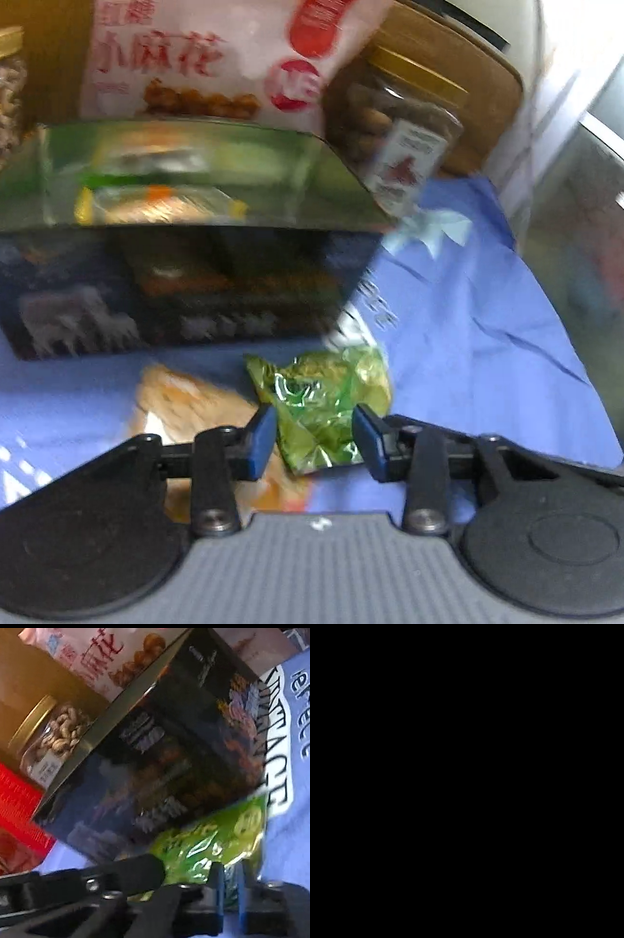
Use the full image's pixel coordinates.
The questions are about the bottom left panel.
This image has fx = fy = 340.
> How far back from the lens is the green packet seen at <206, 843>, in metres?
0.200 metres.
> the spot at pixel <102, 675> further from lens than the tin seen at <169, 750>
Yes.
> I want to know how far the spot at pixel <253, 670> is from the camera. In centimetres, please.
29.7 centimetres.
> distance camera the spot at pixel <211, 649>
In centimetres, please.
23.6 centimetres.
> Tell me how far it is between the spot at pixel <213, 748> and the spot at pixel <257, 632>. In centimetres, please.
15.6 centimetres.
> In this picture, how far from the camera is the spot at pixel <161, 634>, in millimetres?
292 millimetres.
